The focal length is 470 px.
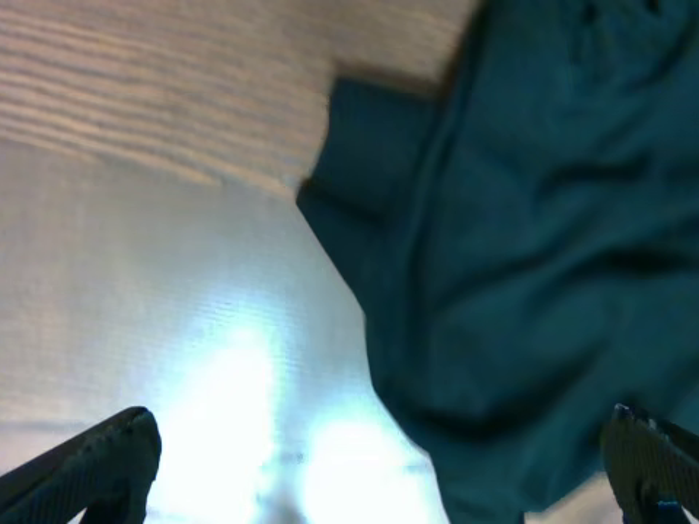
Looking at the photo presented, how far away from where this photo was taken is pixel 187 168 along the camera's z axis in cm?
32.5

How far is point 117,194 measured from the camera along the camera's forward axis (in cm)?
32.5

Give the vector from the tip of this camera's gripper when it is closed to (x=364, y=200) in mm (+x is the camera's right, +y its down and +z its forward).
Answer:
(6, -77, 238)

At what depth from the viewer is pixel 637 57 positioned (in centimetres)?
32.9

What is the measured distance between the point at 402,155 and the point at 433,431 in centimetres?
21.1

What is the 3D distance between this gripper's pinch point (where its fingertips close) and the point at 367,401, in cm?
27.3

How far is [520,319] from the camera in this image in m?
0.35

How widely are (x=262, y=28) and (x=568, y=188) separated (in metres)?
0.24

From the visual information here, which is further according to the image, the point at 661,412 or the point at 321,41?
the point at 661,412

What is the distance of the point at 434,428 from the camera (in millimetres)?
362

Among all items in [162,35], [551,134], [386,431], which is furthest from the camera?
[386,431]

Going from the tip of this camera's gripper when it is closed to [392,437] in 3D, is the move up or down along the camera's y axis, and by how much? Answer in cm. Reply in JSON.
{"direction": "down", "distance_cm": 10.2}

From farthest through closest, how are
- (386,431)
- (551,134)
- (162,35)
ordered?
(386,431)
(551,134)
(162,35)

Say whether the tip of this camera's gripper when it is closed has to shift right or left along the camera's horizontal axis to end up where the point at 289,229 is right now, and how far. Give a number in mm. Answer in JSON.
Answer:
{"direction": "left", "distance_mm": 47}

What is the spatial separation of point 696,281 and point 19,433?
0.52m

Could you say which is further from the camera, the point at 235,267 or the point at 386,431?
the point at 386,431

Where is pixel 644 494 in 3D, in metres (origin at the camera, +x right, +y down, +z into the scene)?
(0.052, 0.041, 0.079)

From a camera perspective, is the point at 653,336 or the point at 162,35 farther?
the point at 653,336

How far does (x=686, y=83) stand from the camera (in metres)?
0.33

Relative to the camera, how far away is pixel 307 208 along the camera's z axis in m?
0.33

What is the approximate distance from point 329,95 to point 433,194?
0.323ft

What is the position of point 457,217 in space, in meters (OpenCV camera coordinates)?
(0.079, -0.032, 0.339)

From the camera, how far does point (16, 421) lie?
1.134 feet

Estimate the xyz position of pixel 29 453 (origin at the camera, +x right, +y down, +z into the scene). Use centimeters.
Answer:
(-22.7, 13.6, 35.0)

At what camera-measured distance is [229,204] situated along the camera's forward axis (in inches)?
12.98

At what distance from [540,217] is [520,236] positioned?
2.1 cm

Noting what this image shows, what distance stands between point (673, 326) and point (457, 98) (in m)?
0.25
